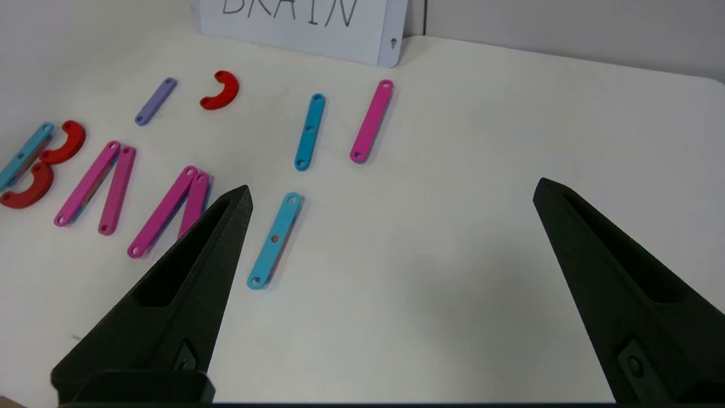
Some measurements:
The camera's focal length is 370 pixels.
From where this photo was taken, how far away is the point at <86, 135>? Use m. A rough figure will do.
The point at <86, 135> sits about 0.52 m away.
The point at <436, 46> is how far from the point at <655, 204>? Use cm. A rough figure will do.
Close to 33 cm.
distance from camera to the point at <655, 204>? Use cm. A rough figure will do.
Maybe 40 cm.
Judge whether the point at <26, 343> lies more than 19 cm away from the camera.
Yes
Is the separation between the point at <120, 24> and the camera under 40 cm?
No
